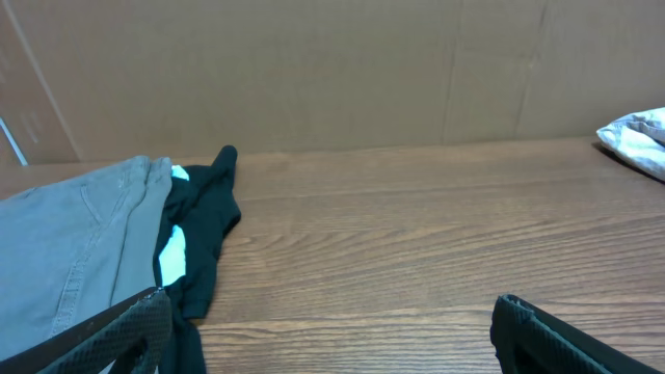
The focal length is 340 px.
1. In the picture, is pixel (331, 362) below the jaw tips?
Yes
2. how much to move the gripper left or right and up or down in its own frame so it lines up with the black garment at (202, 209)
15.9 cm to the left and 13.0 cm down
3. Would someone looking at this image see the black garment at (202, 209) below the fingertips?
No
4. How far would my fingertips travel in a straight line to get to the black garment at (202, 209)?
About 34.8 cm
